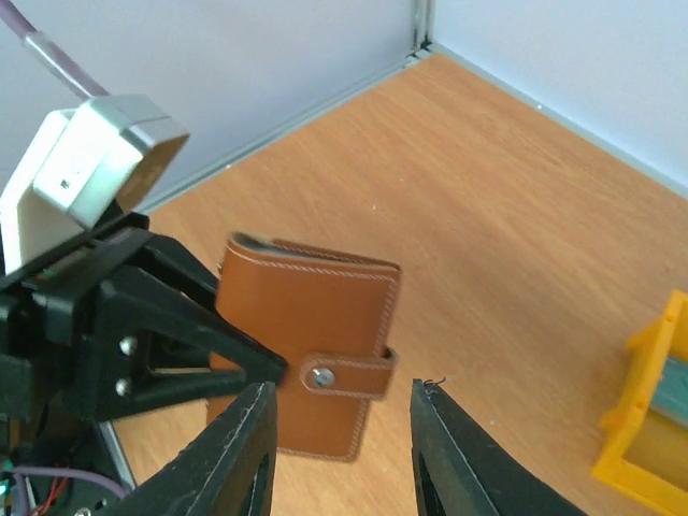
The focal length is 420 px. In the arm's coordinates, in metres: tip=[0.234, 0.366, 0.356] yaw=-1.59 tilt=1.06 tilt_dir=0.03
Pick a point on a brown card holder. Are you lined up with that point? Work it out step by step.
Brown card holder: at (316, 305)
Going straight down, the gripper lands at: (372, 508)
Error right in the picture ≈ -0.015 m
Error up in the picture ≈ 0.055 m
Picture right, in the arm's axes = (cos(yaw), sin(yaw)) = (cos(-1.59), sin(-1.59)) = (-0.019, -1.000)
Picture up, in the arm's axes = (-sin(yaw), cos(yaw)) = (1.000, -0.019)
Move = error right × picture right + error up × picture up = -0.015 × (-0.019, -1.000) + 0.055 × (1.000, -0.019) = (0.055, 0.014) m
Target = tip + move = (0.234, 0.366) + (0.055, 0.014) = (0.289, 0.380) m
Distance to move = √(0.055² + 0.014²) = 0.057 m
Lined up (within 0.02 m)? 0.057 ≥ 0.02, so no
